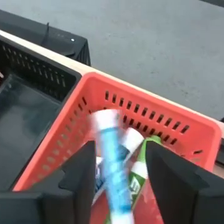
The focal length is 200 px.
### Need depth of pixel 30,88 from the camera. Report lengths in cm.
Roughly 21.8 cm.

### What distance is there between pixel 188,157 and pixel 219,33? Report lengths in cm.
Roughly 146.8 cm.

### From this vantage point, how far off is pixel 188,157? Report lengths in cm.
Roughly 17.0 cm.

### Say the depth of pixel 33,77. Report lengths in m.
Roughly 0.206 m.

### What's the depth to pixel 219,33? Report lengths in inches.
Roughly 53.7 in.

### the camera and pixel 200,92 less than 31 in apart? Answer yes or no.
No.

